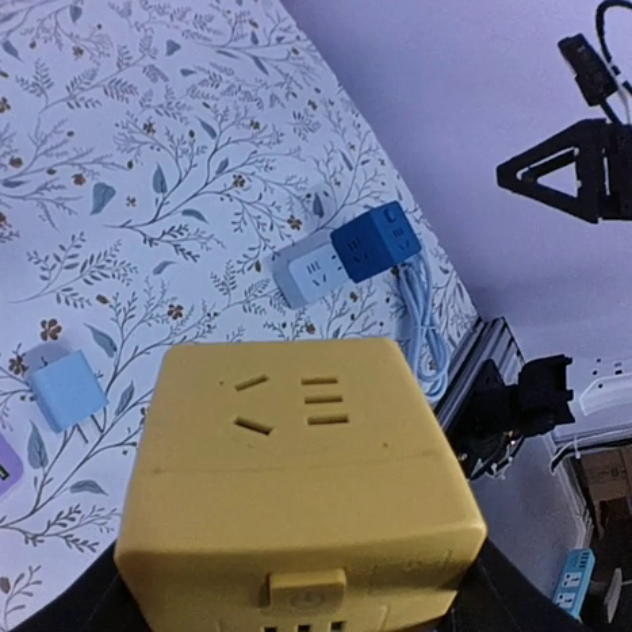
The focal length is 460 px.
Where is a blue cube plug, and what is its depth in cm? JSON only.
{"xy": [376, 240], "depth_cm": 43.8}
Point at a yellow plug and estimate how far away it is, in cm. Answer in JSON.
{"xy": [301, 502], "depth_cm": 6.7}
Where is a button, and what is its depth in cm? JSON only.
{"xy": [307, 592], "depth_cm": 6.1}
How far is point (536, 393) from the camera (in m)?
0.492
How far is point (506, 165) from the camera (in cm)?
29.4
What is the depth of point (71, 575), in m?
0.245
